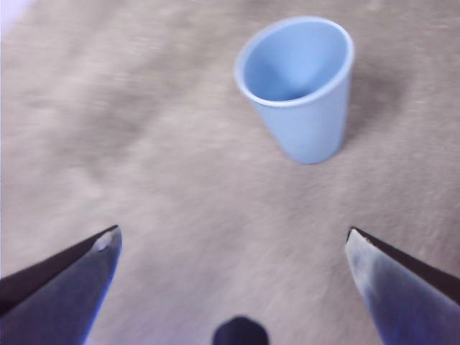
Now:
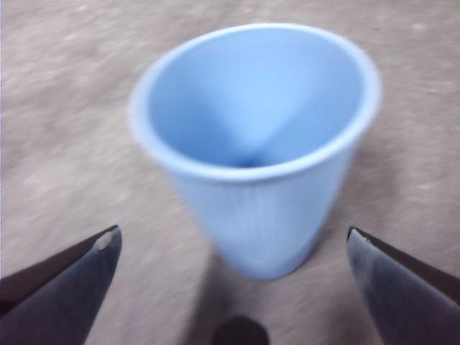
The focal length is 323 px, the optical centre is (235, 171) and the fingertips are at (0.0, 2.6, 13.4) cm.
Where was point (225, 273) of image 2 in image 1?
[287, 161]
